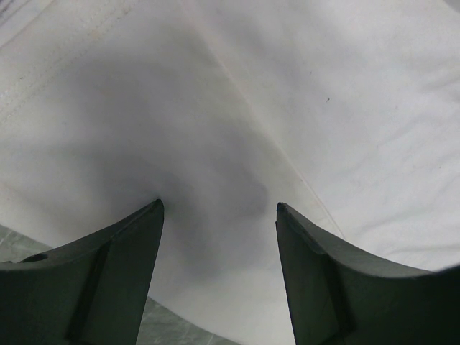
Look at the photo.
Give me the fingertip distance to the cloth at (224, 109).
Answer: 0.05 m
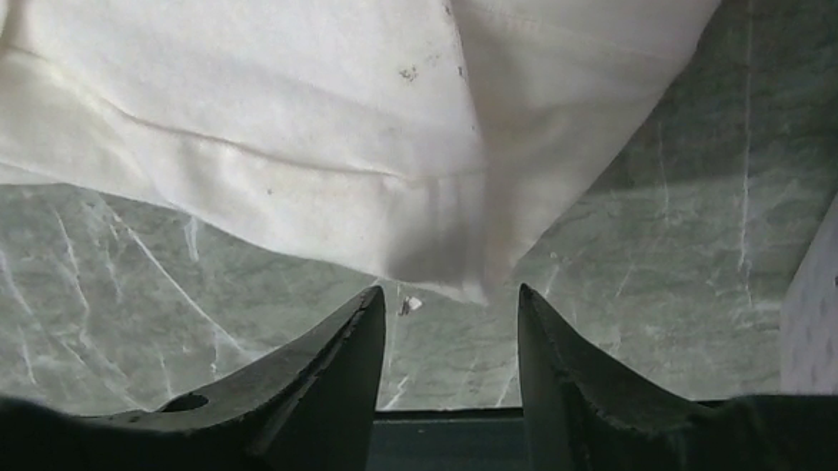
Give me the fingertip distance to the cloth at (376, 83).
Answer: 0.06 m
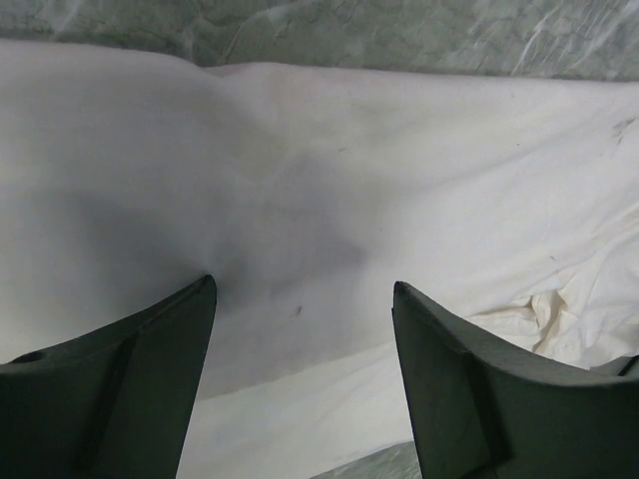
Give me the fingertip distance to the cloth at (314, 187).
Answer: 0.04 m
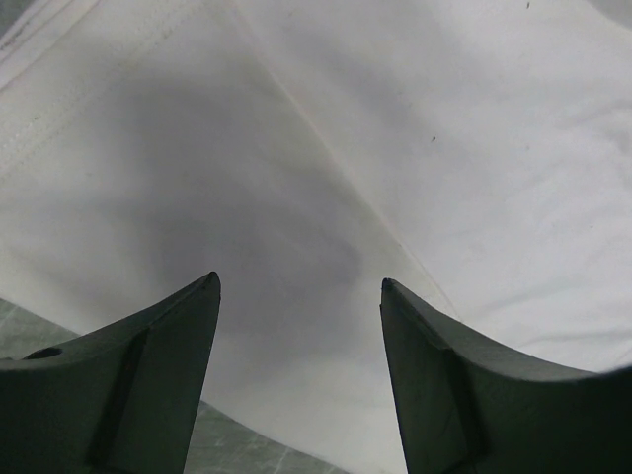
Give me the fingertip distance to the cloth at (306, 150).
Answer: 0.05 m
